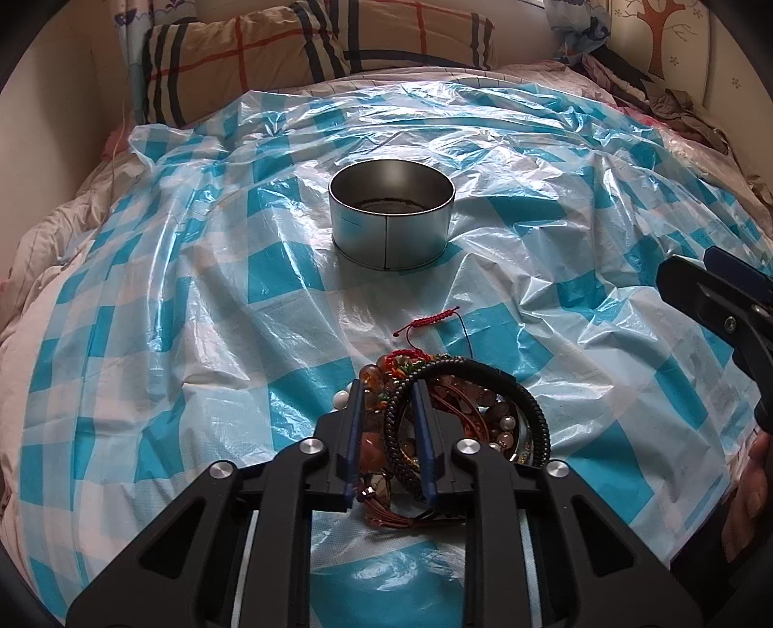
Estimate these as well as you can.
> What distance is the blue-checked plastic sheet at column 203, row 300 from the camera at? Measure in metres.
0.196 metres.
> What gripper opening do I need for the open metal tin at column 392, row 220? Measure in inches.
3.5 inches.
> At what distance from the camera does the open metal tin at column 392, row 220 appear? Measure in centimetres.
18.9 centimetres.
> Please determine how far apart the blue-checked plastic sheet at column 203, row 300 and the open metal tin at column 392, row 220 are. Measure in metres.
0.151 metres.
